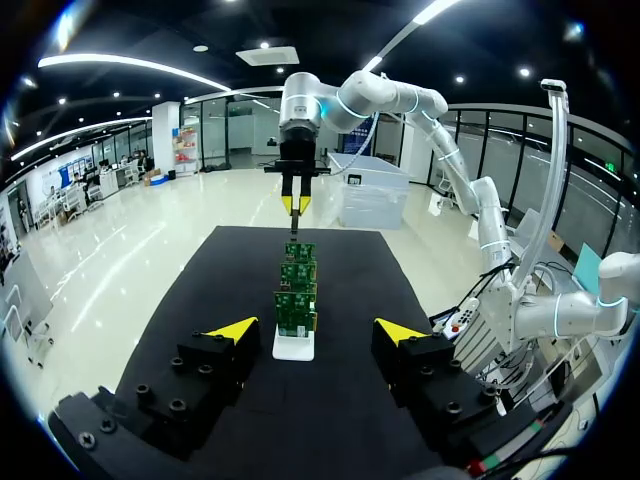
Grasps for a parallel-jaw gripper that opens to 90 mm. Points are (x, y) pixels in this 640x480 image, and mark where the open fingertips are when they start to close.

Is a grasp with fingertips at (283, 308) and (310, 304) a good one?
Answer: No

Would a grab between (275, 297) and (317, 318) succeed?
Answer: No

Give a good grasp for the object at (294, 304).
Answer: [[267, 308], [322, 303]]

